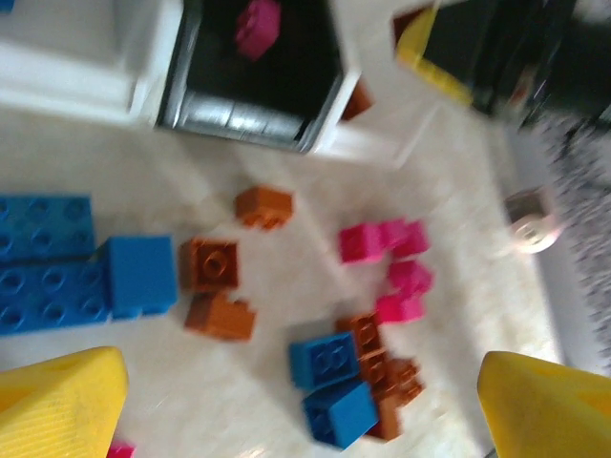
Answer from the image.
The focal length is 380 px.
Operator: If a robot correctly reported which side of the pink brick at <359, 240> the orange lego at <263, 207> is on, what did it report, left or right?
Robot: Left.
Operator: If the photo were rotated 90 degrees clockwise, which would be further left: the pink brick at <359, 240> or the blue brick at <326, 362>?
Robot: The blue brick.
Operator: Which side of the pink brick at <359, 240>, right or left in the camera view, faces away from the orange lego at <263, 207>?
Robot: Right.
